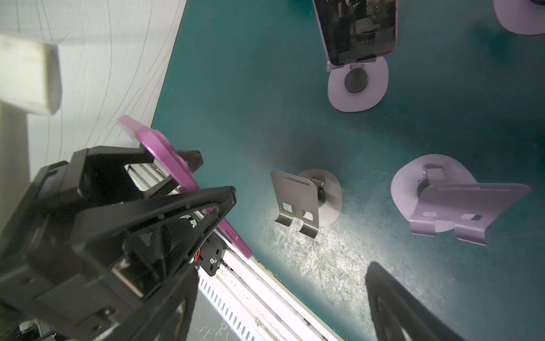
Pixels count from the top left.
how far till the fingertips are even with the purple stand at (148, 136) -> 37 mm
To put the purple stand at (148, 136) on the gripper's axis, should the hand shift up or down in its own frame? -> up
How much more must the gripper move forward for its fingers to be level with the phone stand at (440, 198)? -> 62 mm
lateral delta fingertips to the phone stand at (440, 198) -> 127 mm right
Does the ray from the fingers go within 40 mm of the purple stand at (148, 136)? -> nope
